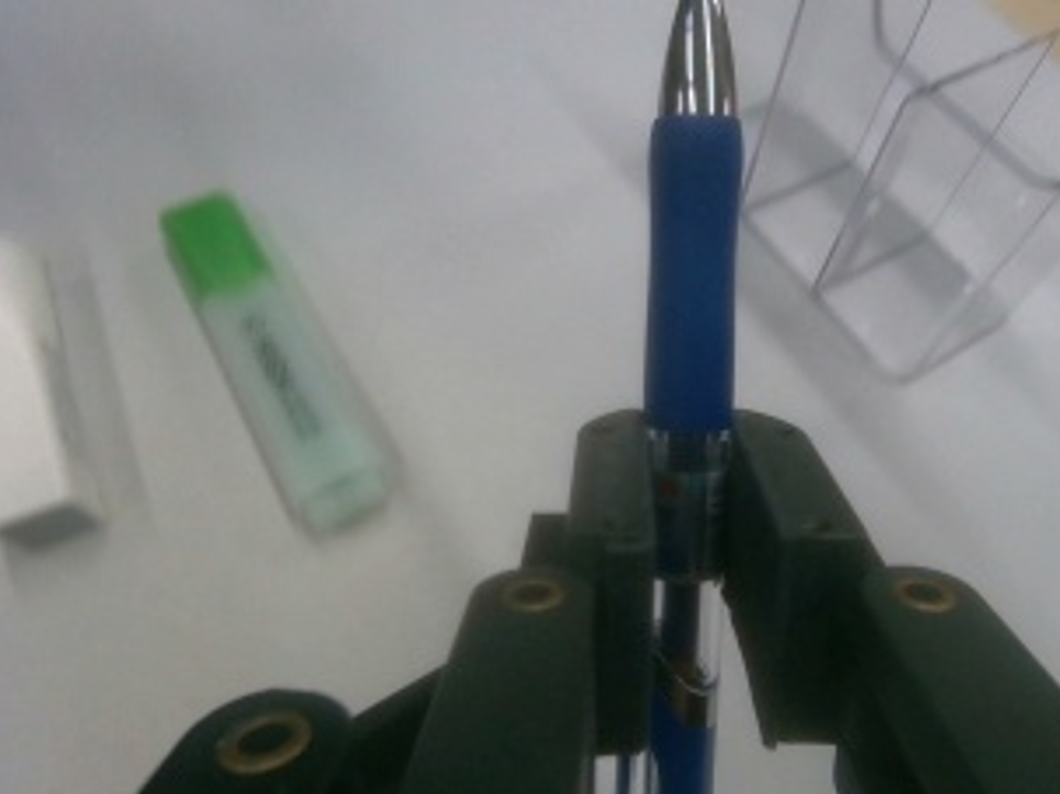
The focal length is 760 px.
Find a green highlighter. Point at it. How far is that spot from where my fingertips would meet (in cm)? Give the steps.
Where the fingertips would meet: pixel (678, 464), depth ≈ 11.2 cm
Green highlighter: pixel (302, 407), depth ≈ 20.6 cm
Ahead = object depth − fingertip depth = 20.6 − 11.2 = 9.4 cm
Right of the fingertips ≈ -9.4 cm
Down from the fingertips ≈ -1.0 cm
Straight-line distance = √(ahead² + right² + down²) = √(9.4² + (-9.4)² + (-1.0)²) = 13.3 cm
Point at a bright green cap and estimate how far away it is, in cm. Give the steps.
Pixel: (215, 250)
Opposite edges: (177, 259), (248, 231)
Apparent size = √((248 − 177)² + (259 − 231)²) = 76 px
Real size ≈ 2.2 cm
Depth = focal length × real size / apparent size = 760 × 2.2 / 76 = 22.0 cm
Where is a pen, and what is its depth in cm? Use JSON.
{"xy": [694, 131], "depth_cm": 7.6}
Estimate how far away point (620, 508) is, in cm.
7.8
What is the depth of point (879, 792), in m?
0.062
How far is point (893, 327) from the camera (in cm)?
25.5
